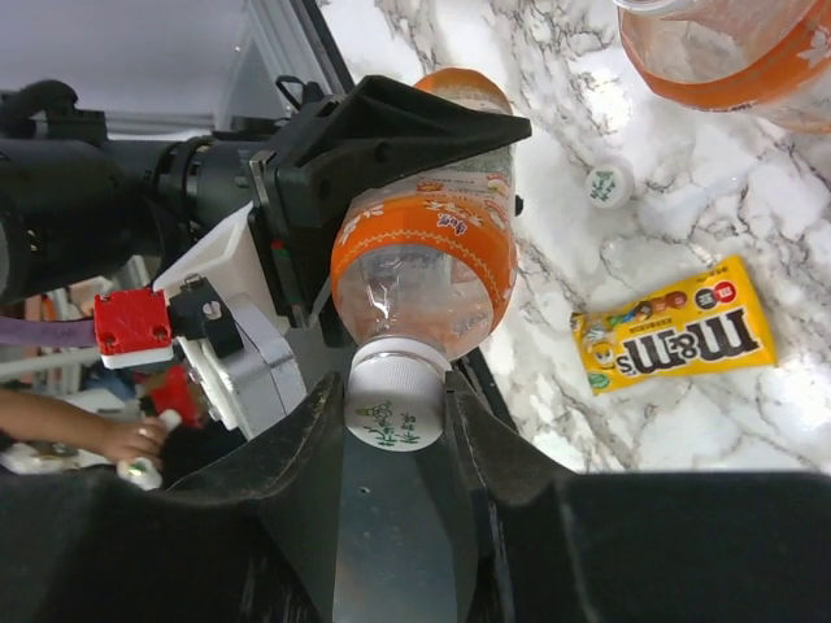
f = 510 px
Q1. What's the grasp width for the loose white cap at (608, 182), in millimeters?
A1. ~30 millimeters.

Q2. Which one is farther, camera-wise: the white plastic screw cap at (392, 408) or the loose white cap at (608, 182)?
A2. The loose white cap.

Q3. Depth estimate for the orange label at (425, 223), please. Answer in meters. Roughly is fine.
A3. ~0.17 meters.

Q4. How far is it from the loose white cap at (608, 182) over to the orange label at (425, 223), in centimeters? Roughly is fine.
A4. ~22 centimeters.

